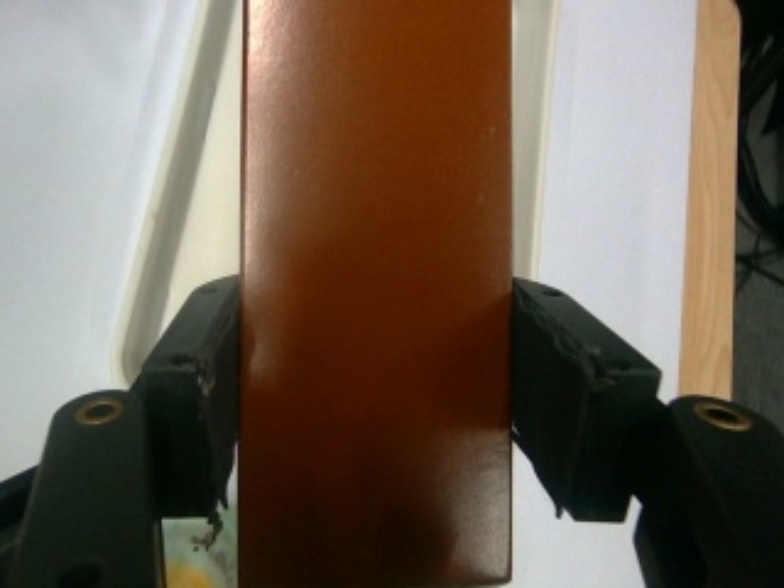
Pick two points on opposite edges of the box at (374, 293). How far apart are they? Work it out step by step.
True size ≈ 4.5 cm
Edge pixels: (243, 293), (510, 293)
Size in the image = 510 - 243 = 267 px
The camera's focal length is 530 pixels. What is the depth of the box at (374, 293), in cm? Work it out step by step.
Distance from the camera = focal length × true size / size in the image = 530 × 4.5 / 267 = 8.9 cm
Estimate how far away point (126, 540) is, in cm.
4.7
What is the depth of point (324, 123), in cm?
8.9
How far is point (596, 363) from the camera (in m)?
0.070
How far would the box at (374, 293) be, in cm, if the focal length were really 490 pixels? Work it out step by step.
Distance from the camera = focal length × true size / size in the image = 490 × 4.5 / 267 = 8.3 cm
